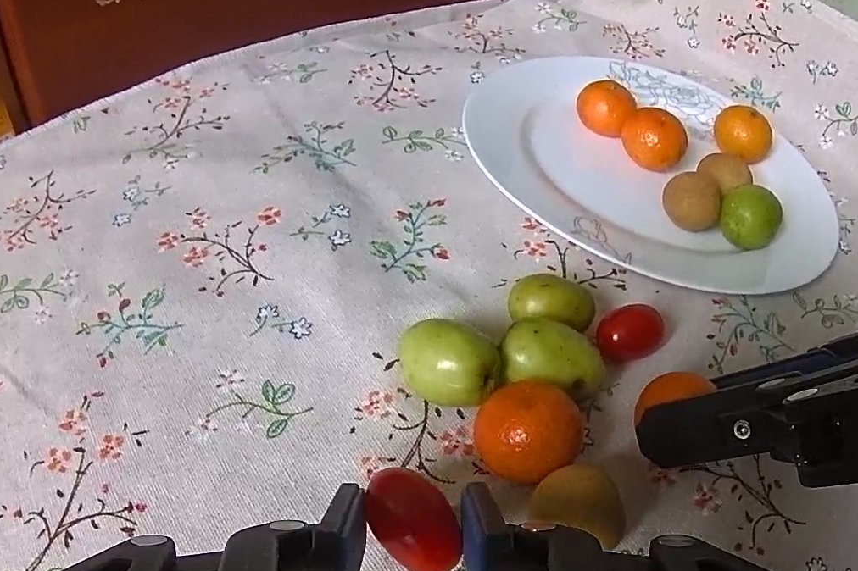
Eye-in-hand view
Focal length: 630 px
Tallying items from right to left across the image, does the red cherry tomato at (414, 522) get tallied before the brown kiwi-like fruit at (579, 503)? No
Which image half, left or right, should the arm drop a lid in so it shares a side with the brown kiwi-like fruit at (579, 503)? Right
